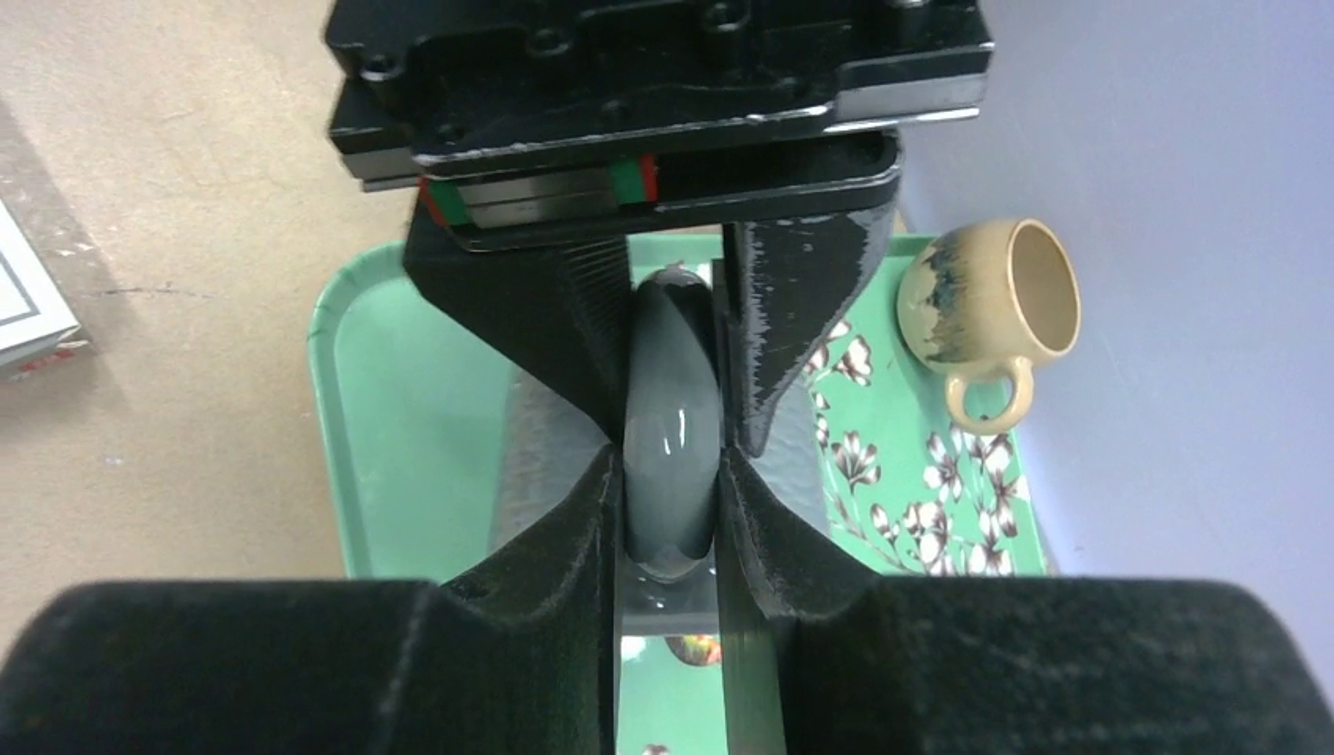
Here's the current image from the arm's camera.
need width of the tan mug 4.4 inches
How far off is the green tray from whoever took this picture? 17.8 inches
